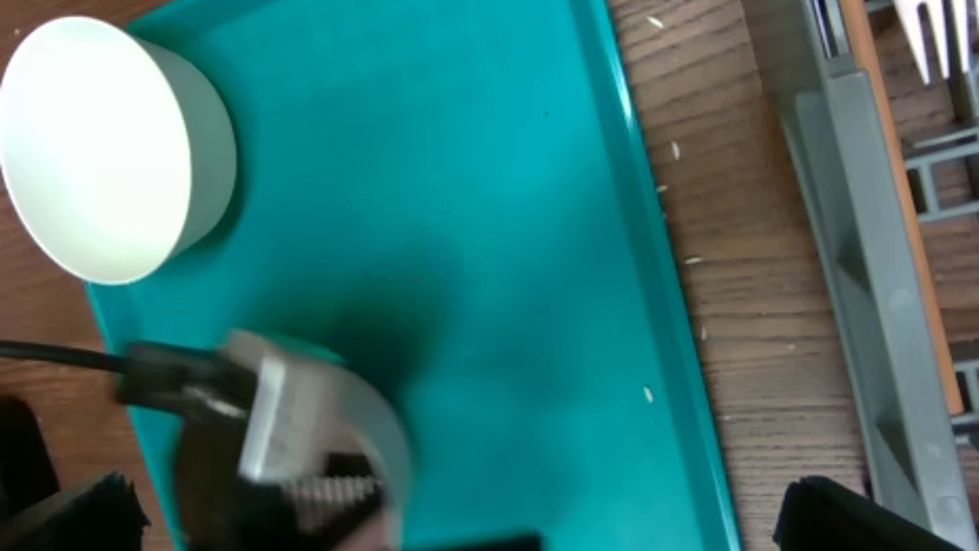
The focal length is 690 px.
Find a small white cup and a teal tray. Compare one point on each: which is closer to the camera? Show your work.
Small white cup: pixel (114, 134), depth ≈ 34.8 cm
Teal tray: pixel (437, 241), depth ≈ 30.7 cm
Comparison: 30.7 < 34.8
Closer to the camera: teal tray
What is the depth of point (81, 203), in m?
0.35
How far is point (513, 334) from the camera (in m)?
0.30
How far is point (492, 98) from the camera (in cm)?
28.4
